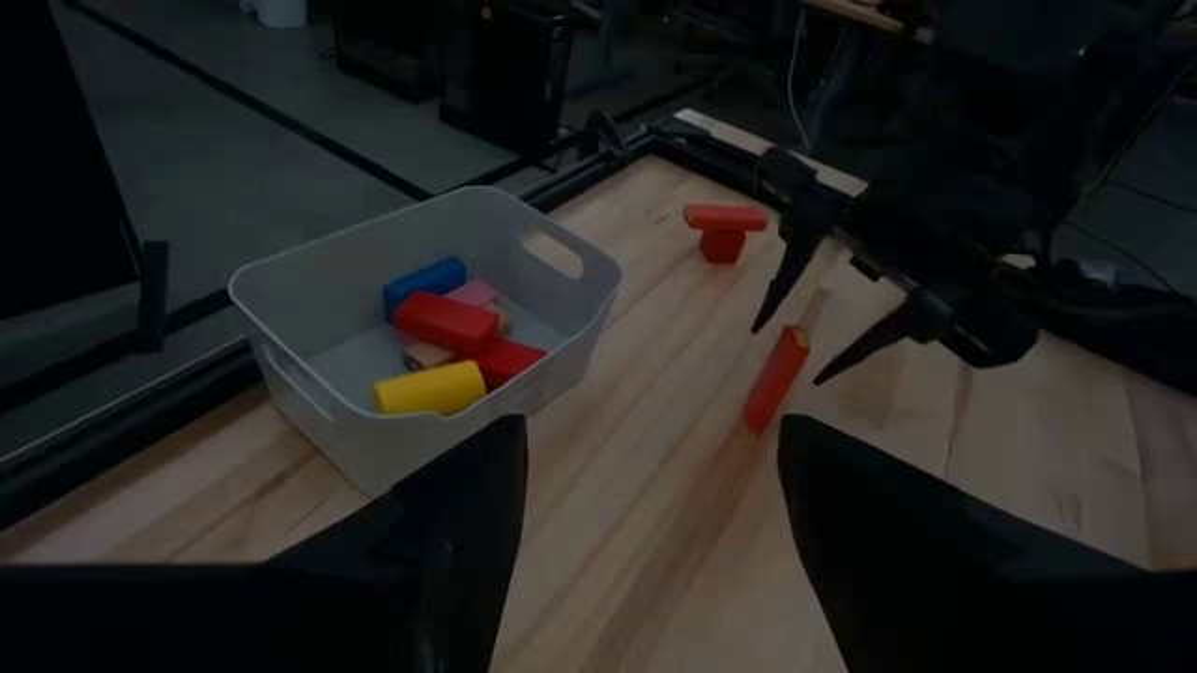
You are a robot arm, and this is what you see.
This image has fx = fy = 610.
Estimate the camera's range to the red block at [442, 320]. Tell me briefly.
I'd estimate 38.8 cm.
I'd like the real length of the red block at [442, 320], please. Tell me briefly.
Estimated 6.5 cm.
